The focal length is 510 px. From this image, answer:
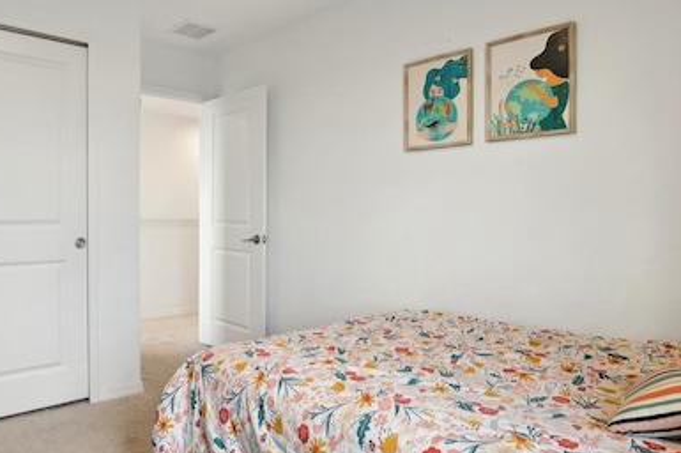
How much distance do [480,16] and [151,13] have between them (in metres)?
2.07

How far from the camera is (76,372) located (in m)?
2.71

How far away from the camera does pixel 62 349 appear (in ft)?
8.73

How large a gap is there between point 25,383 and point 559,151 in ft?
9.63

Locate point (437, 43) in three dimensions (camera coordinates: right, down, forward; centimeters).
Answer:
(51, -101, 292)

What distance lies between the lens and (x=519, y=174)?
2653 mm

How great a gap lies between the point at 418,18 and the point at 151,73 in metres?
2.07

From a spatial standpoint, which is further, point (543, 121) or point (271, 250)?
point (271, 250)

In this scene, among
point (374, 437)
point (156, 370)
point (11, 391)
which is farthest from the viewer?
point (156, 370)

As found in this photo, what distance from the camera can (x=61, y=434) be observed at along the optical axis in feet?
7.57

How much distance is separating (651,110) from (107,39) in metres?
2.71

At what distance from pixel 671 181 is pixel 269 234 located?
7.92 feet

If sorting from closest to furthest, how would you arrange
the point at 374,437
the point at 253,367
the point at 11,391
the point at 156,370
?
the point at 374,437 → the point at 253,367 → the point at 11,391 → the point at 156,370

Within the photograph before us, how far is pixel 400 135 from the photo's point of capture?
308 centimetres

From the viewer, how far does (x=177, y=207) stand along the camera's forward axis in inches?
213

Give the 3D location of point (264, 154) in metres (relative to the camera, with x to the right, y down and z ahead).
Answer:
(-0.57, -0.52, 3.67)

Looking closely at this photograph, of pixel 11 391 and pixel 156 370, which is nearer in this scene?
pixel 11 391

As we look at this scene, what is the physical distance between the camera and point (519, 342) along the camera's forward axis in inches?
87.4

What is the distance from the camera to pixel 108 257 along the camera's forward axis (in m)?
2.80

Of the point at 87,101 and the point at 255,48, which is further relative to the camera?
the point at 255,48

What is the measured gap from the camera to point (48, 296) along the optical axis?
2.60 metres

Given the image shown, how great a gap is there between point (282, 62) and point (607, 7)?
81.3 inches

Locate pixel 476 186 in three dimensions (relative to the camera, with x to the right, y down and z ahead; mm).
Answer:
(679, -208, 2792)
